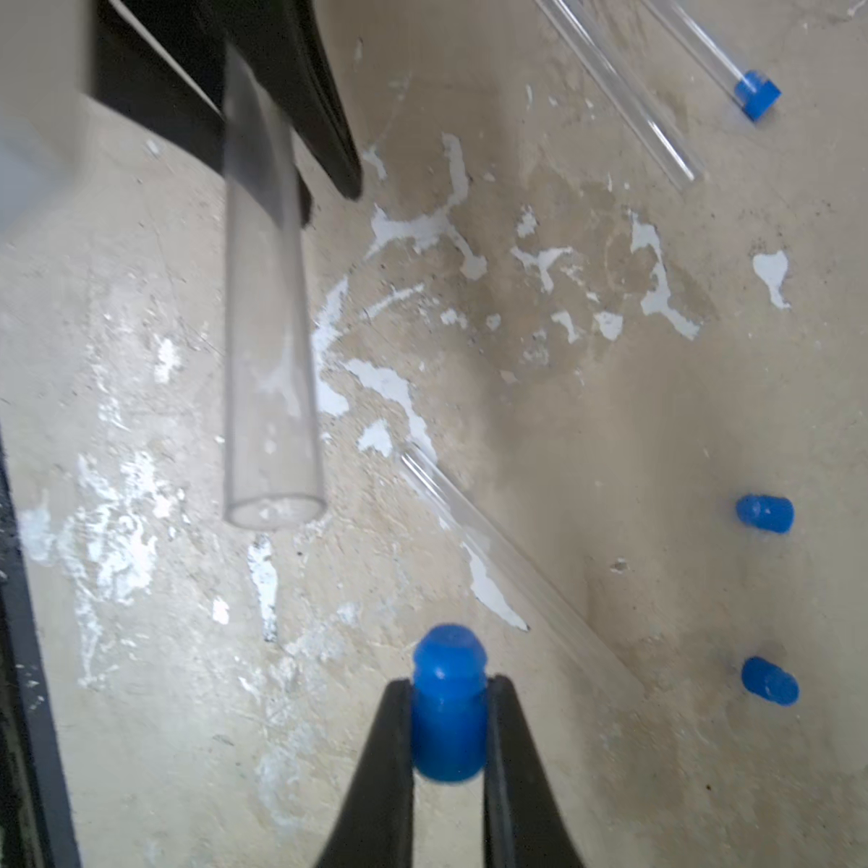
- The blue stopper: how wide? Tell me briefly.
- Somewhere near 0.013 meters.
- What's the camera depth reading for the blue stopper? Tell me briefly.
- 0.084 meters, roughly.
